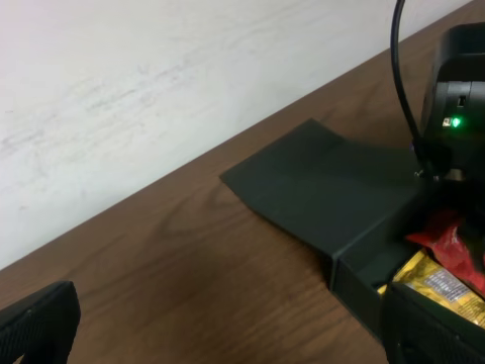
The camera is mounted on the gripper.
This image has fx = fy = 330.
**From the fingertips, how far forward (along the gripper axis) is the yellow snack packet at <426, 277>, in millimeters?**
About 196 millimeters, forward only.

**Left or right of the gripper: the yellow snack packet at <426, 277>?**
Easy: right.

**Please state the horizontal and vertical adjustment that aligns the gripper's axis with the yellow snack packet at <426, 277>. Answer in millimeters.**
It's 215 millimeters right and 171 millimeters down.

